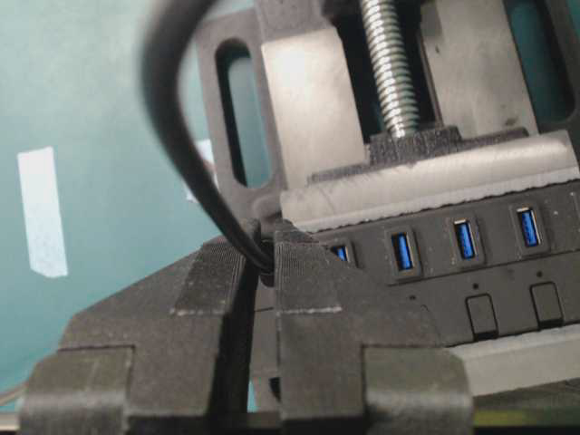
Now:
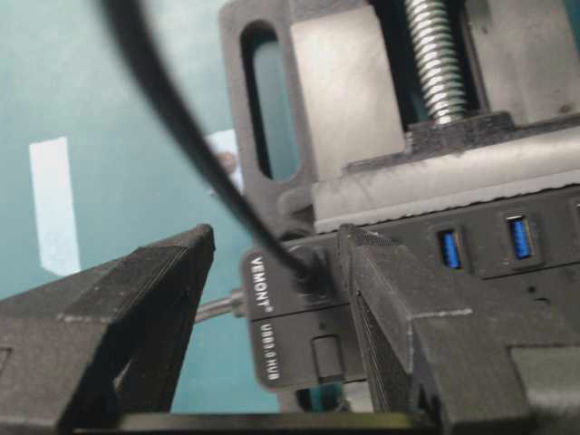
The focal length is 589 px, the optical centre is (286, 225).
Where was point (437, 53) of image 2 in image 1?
[393, 73]
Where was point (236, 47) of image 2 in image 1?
[212, 63]
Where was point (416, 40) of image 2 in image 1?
[375, 60]
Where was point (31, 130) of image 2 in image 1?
[19, 140]
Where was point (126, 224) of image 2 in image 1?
[110, 229]
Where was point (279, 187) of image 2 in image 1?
[253, 193]
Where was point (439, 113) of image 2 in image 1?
[395, 127]
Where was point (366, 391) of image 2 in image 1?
hidden
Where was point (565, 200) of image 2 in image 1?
[506, 206]
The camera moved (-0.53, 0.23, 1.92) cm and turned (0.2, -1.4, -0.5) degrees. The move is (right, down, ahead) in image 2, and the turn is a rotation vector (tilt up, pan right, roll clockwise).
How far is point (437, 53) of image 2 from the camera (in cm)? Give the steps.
In image 1: (393, 73)
Lens distortion: small
With the camera's turn undone = (393, 73) rotated by (-0.2, 1.4, 0.5) degrees = (409, 75)
Shift in x = 409 - 437 = -28 px
Pixels from centre = 409 - 286 = 123 px
Depth = (focal length · move right - pixels from centre · move ahead) / shift = (589 · (-0.53) - 123 · 1.92) / (-28) = (-312.17 - 236.16) / (-28) = -548.33 / (-28) = 19.6 cm
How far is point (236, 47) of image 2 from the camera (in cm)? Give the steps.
In image 1: (212, 63)
Lens distortion: small
With the camera's turn undone = (212, 63) rotated by (-0.2, 1.4, 0.5) degrees = (228, 65)
Shift in y = 65 - 47 = 18 px
Pixels from centre = 65 - 225 = -160 px
Depth = (focal length · move down - pixels from centre · move ahead) / shift = (589 · 0.23 - (-160) · 1.92) / 18 = (135.47 - (-307.2)) / 18 = 442.67 / 18 = 24.6 cm
